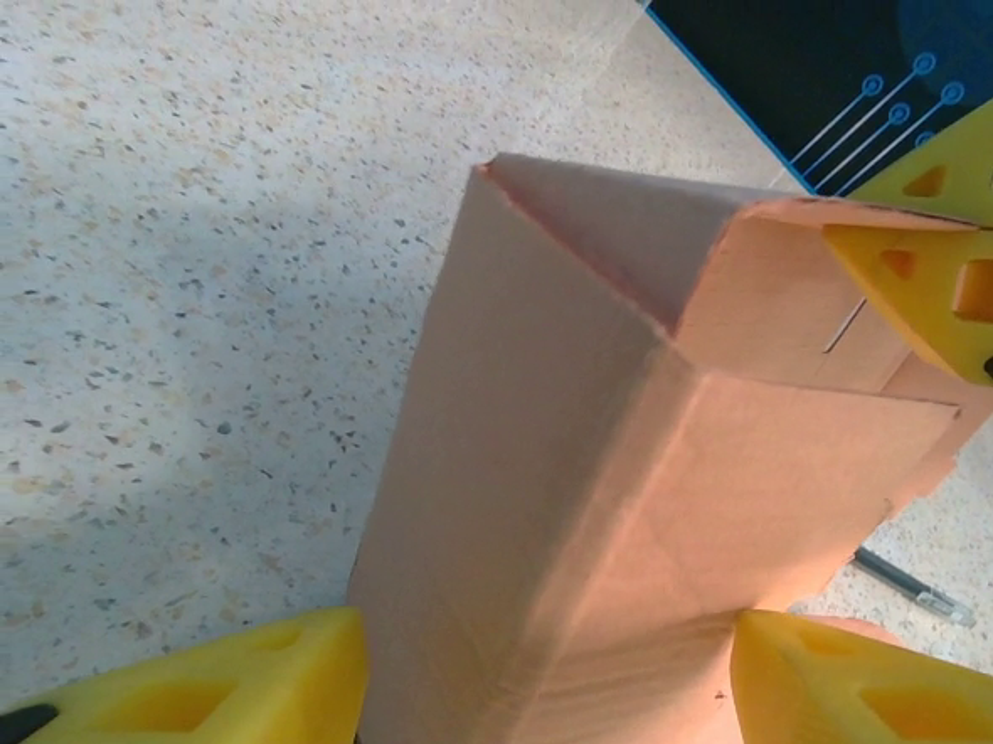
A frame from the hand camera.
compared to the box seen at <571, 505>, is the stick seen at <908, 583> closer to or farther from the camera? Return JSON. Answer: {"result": "farther"}
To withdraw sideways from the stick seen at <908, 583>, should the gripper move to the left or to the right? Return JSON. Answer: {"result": "left"}
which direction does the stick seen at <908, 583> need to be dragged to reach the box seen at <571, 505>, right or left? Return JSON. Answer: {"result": "left"}
